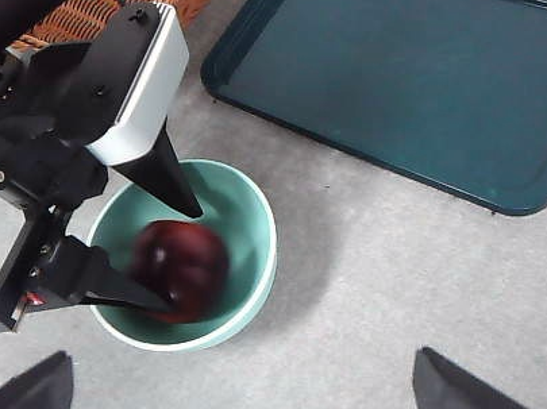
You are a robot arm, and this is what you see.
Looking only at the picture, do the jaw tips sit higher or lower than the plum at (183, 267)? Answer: lower
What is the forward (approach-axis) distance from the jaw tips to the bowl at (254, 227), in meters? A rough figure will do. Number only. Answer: 0.24
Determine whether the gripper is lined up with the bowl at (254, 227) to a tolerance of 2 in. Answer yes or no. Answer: no
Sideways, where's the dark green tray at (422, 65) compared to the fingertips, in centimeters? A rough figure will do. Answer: right by 12
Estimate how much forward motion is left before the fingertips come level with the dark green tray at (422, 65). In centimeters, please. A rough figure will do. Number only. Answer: 33
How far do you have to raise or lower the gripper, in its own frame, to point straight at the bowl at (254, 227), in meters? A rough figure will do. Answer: down by 0.06
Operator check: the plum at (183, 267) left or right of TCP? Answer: left
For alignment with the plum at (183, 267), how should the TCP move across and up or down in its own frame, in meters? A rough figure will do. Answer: left by 0.03, down by 0.08
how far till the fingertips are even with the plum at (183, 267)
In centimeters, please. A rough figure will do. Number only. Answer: 21
